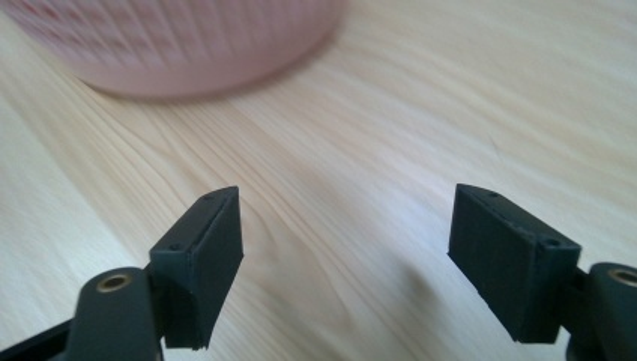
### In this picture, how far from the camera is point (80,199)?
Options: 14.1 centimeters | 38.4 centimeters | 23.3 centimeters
14.1 centimeters

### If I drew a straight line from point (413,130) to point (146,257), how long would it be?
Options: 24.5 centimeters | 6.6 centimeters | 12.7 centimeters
12.7 centimeters

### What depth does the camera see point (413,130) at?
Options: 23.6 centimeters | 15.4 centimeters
15.4 centimeters

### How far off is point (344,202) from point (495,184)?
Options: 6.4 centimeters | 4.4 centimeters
6.4 centimeters

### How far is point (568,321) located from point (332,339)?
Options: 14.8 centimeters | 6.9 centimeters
6.9 centimeters

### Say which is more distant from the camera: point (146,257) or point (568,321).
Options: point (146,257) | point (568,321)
point (146,257)

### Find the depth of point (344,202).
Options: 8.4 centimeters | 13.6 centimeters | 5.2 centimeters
13.6 centimeters

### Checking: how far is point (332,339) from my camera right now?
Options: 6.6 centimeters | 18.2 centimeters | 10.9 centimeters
10.9 centimeters

